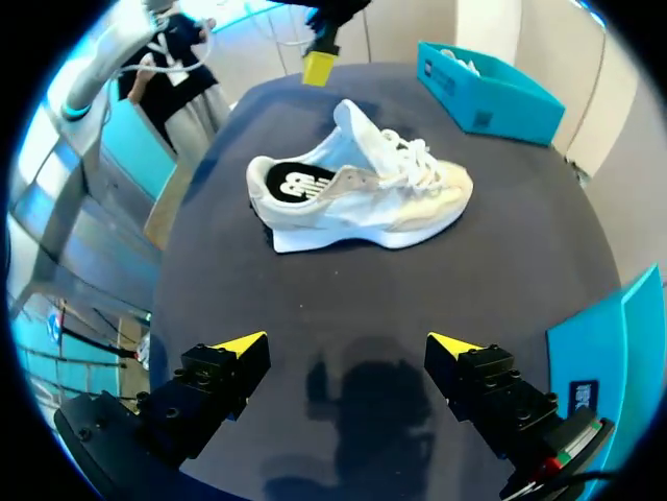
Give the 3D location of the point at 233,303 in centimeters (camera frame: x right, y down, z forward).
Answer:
(-15.9, 6.4, 27.1)

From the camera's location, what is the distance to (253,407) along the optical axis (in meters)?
0.209

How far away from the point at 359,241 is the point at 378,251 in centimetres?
2.9

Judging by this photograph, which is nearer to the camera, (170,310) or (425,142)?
(170,310)

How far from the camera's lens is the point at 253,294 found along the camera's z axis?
27.3 centimetres

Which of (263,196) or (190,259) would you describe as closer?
(263,196)

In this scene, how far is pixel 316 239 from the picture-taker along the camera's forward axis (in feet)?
0.898

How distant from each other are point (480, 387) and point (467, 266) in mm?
224

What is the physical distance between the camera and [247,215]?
0.333 meters

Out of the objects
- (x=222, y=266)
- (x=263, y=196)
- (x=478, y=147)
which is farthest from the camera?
(x=478, y=147)

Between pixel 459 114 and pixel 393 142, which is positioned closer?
pixel 393 142

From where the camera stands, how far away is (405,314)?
0.793ft

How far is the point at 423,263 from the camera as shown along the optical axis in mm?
265

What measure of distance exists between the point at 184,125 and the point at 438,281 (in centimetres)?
122.9

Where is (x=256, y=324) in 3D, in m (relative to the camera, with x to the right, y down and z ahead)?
(-0.117, 0.086, 0.256)

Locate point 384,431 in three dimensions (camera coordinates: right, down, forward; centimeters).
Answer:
(4.0, 19.5, 18.6)

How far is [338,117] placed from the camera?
194 millimetres

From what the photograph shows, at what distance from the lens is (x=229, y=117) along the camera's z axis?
1.775ft

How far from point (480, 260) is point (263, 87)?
938mm

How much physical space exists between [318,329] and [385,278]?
0.101 metres

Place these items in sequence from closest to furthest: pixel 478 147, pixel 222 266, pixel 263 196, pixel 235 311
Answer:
pixel 263 196 → pixel 235 311 → pixel 222 266 → pixel 478 147

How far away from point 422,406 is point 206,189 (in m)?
0.533

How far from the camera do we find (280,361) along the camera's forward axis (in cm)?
23.3
